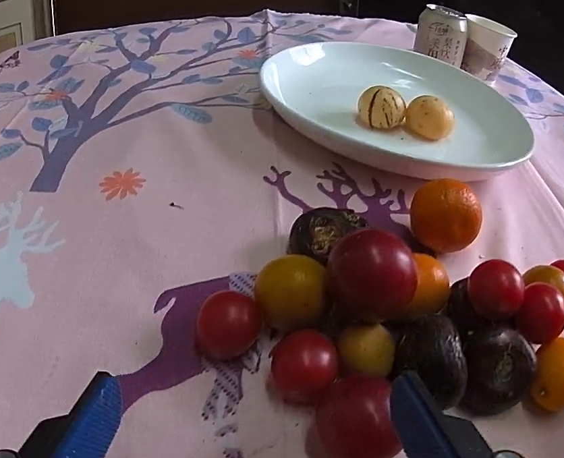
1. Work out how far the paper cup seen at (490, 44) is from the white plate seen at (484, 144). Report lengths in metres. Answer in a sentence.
As the crow flies, the paper cup seen at (490, 44) to the white plate seen at (484, 144) is 0.194 m.
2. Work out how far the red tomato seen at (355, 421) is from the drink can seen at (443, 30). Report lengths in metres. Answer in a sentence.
As the crow flies, the red tomato seen at (355, 421) to the drink can seen at (443, 30) is 0.461 m.
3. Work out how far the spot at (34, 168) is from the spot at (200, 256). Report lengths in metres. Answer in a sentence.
As the crow flies, the spot at (34, 168) to the spot at (200, 256) is 0.169 m.
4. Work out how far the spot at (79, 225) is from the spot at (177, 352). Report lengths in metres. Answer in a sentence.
As the crow flies, the spot at (79, 225) to the spot at (177, 352) is 0.113 m.
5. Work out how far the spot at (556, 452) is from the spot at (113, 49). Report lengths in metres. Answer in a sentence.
As the crow flies, the spot at (556, 452) to the spot at (113, 49) is 0.592 m.
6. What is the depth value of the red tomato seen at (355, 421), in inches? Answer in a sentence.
The distance from the camera to the red tomato seen at (355, 421) is 5.3 in.
